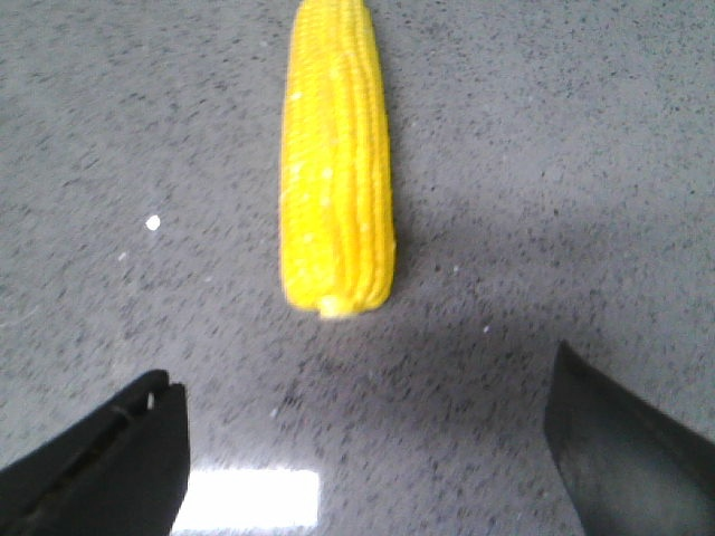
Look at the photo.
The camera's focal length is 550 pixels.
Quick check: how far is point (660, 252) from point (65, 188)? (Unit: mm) 303 millimetres
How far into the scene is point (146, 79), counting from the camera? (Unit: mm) 297 millimetres
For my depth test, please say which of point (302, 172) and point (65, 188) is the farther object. point (65, 188)
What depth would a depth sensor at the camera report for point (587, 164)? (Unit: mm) 291 millimetres
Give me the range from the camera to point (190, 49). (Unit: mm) 302 millimetres
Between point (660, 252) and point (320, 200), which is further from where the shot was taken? point (660, 252)
